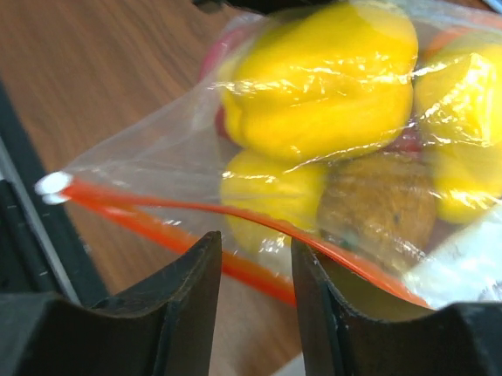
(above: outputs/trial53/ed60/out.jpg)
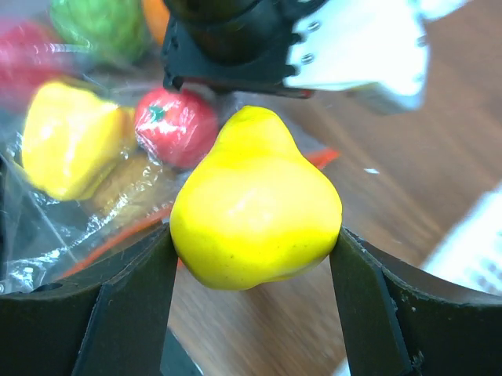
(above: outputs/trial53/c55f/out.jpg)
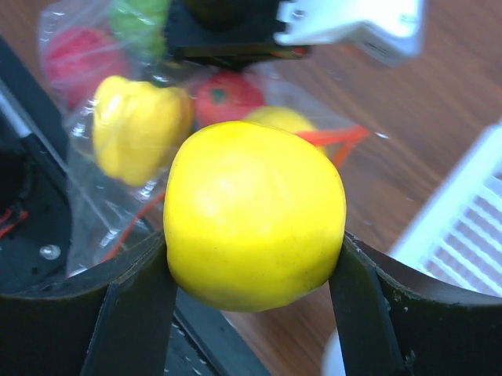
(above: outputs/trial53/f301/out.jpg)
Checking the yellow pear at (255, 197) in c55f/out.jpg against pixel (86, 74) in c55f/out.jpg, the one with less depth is the yellow pear at (255, 197) in c55f/out.jpg.
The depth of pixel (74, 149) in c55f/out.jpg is 22.2 cm.
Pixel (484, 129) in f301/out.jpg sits 30.4 cm from the camera.
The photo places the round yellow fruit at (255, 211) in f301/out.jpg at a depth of 9.8 cm.
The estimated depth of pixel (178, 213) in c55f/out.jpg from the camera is 11.8 cm.
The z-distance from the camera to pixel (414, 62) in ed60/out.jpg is 15.5 cm.
